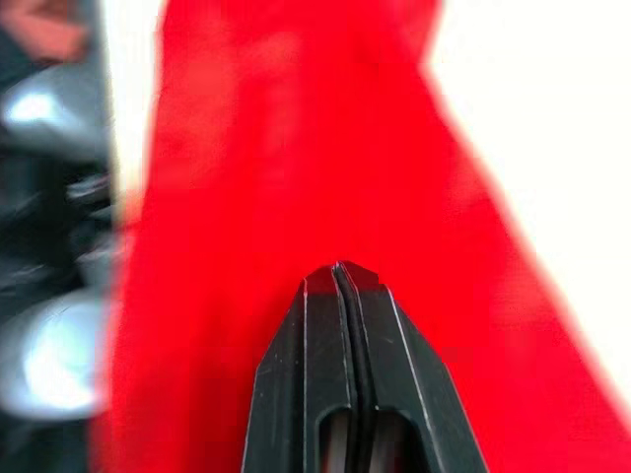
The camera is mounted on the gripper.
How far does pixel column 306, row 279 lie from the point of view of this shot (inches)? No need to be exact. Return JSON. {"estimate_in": 3}
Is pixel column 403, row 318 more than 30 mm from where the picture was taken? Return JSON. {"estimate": true}
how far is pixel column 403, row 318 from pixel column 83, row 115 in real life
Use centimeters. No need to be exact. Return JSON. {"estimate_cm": 37}
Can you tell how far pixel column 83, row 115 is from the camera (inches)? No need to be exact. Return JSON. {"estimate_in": 13}
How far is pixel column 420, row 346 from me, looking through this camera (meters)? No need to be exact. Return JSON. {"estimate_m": 0.06}
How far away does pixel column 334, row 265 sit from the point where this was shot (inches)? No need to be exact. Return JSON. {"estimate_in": 3}
